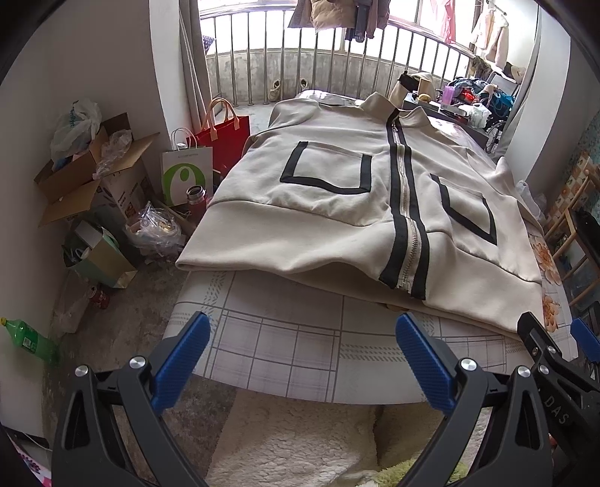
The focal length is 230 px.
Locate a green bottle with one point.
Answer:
(30, 338)

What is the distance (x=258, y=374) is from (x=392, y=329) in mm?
116

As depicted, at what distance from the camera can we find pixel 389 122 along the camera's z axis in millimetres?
447

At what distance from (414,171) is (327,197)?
0.18 metres

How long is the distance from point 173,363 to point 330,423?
0.15m

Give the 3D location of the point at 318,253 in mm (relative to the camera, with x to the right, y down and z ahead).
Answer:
(15, 1, 180)

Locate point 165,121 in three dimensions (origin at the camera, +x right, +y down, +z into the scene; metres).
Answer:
(-0.529, -0.518, 0.692)

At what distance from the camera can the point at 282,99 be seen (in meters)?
1.83

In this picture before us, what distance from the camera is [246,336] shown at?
0.558 ft

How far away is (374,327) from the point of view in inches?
7.12

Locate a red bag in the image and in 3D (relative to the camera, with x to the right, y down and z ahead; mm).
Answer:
(225, 138), at (-365, -561, 997)

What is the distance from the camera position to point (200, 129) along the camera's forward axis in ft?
3.21

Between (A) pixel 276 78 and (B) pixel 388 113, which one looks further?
(A) pixel 276 78

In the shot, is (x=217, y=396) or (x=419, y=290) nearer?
(x=419, y=290)

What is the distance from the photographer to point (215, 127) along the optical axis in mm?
971

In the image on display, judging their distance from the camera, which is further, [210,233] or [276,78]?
[276,78]

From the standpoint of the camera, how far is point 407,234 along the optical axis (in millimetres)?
200

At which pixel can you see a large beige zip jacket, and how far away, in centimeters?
[337, 209], 24.1 centimeters

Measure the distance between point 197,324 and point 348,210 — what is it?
0.625 ft

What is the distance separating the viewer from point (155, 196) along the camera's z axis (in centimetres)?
87.4
